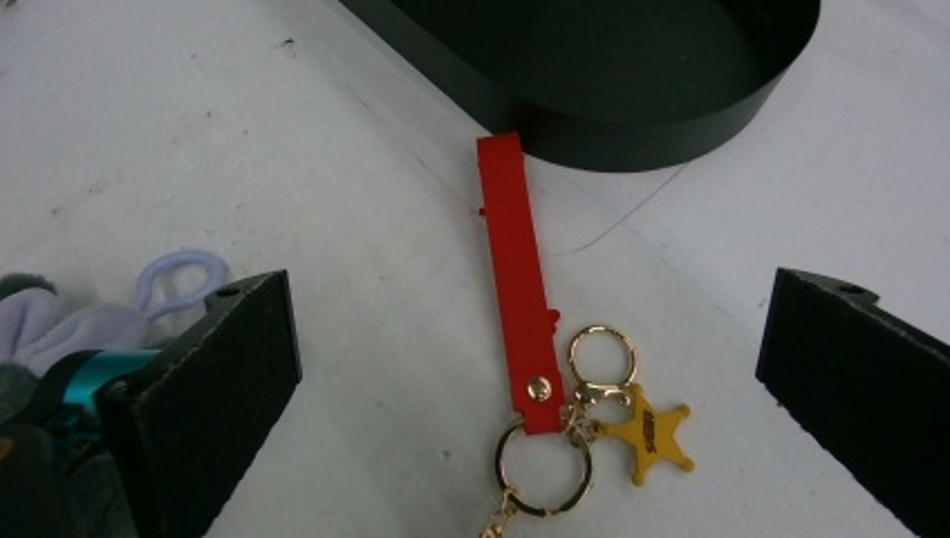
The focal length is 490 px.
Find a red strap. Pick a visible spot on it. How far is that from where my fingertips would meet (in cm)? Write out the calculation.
Where the fingertips would meet: pixel (513, 297), depth ≈ 11.2 cm
Red strap: pixel (529, 319), depth ≈ 16.0 cm
Ahead = object depth − fingertip depth = 16.0 − 11.2 = 4.8 cm
Right of the fingertips ≈ 0.9 cm
Down from the fingertips ≈ 1.0 cm
Straight-line distance = √(ahead² + right² + down²) = √(4.8² + 0.9² + 1.0²) = 5.0 cm
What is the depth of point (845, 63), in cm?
21.0
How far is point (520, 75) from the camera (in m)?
0.210
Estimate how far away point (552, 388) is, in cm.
15.3
